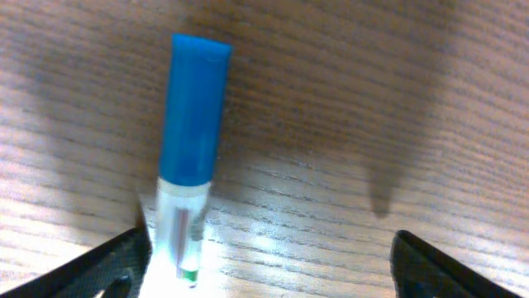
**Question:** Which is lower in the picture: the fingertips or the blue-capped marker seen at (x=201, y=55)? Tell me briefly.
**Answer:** The fingertips are lower in the picture.

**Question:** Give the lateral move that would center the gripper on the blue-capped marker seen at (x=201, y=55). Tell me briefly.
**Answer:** That's 15 millimetres left.

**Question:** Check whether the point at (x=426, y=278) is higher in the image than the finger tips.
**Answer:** No.

